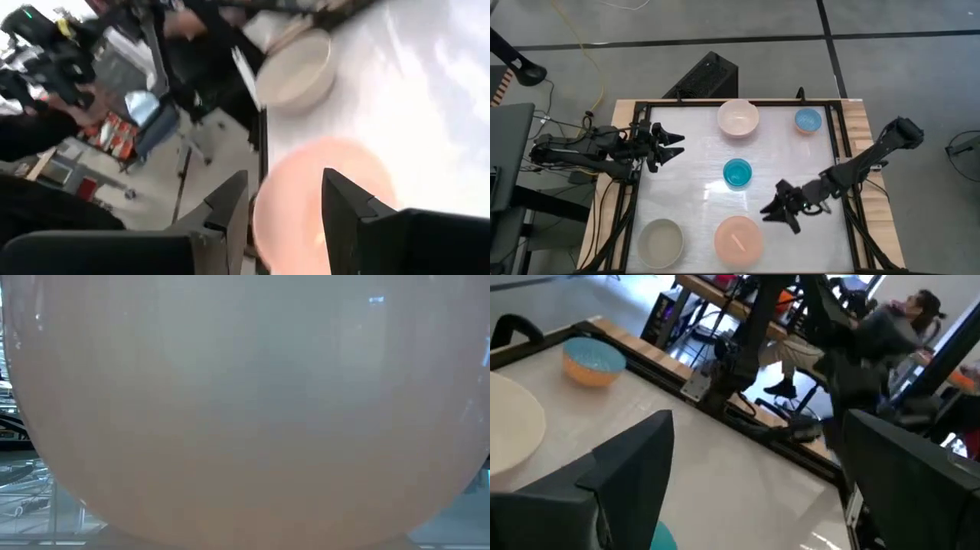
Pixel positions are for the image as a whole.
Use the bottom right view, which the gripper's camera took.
### Find the true width of the blue-orange bowl near (x=594, y=360).
Approx. 4.3 inches

### Tell me the distance from the viewpoint to the blue-orange bowl near (x=594, y=360).
Approx. 25.1 inches

